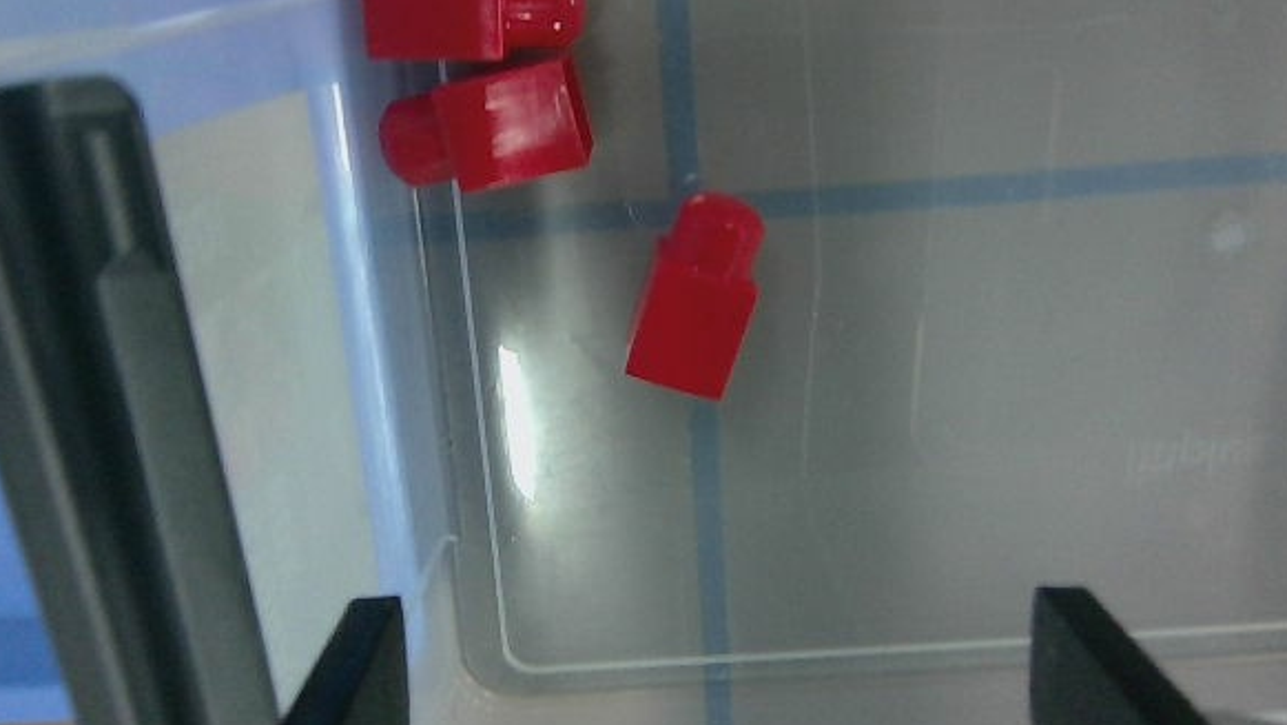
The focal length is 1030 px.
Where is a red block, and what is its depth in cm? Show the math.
Position in the image: (698, 307)
Edge pixels: (673, 386), (730, 198)
Size in pixels = √((730 - 673)² + (386 - 198)²) = 196 px
Real size ≈ 5.9 cm
Depth = focal length · real size / size in pixels = 1030 · 5.9 / 196 = 31.0 cm
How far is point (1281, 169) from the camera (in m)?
0.329
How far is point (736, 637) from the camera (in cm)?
37.7
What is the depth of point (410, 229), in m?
0.329
